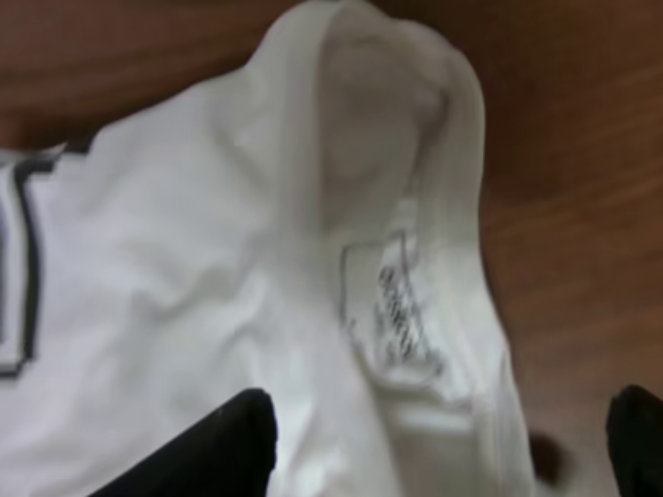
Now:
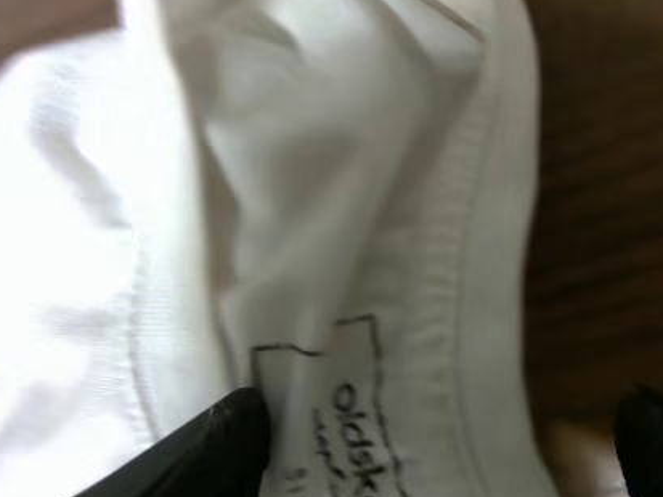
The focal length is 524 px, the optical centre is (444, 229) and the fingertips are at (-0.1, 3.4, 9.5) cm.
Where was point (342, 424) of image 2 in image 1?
[385, 288]
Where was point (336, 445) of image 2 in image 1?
[381, 305]
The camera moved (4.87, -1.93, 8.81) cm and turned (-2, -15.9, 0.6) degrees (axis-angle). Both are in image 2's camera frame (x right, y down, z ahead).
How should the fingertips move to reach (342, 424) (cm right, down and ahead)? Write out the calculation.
In image 1: (385, 288)
Lens distortion: small
With the camera's turn undone = (385, 288) rotated by (2, 15.9, -0.6) degrees = (532, 270)
Parallax in x = 532 - 342 = 190 px
Pixels from centre = 532 - 444 = 88 px
Depth = (focal length * move right - pixels from centre * move ahead) / parallax = (524 * 4.87 - 88 * 8.81) / 190 = (2551.88 - 775.28) / 190 = 1776.6 / 190 = 9.4 cm
Right of the camera = (x - centre x) * depth / focal length = (342 - 444) * 9.4 / 524 = -1.8 cm
Down from the camera = (y - centre y) * depth / focal length = (424 - 229) * 9.4 / 524 = 3.5 cm
Offset = (right, down, depth) - fingertips = (-1.8, 3.5, 9.4) - (-0.1, 3.4, 9.5) = (-1.7, 0.1, -0.1) cm
Between the fingers? yes
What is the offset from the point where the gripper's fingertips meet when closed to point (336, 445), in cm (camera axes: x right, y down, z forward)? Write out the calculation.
In image 1: (381, 305)
Lens distortion: small
With the camera's turn undone = (381, 305) rotated by (2, 15.9, -0.6) degrees = (528, 287)
Parallax in x = 528 - 336 = 192 px
Pixels from centre = 528 - 444 = 84 px
Depth = (focal length * move right - pixels from centre * move ahead) / parallax = (524 * 4.87 - 84 * 8.81) / 192 = (2551.88 - 740.04) / 192 = 1811.84 / 192 = 9.4 cm
Right of the camera = (x - centre x) * depth / focal length = (336 - 444) * 9.4 / 524 = -1.9 cm
Down from the camera = (y - centre y) * depth / focal length = (445 - 229) * 9.4 / 524 = 3.9 cm
Offset = (right, down, depth) - fingertips = (-1.9, 3.9, 9.4) - (-0.1, 3.4, 9.5) = (-1.8, 0.5, -0.1) cm
Between the fingers? yes
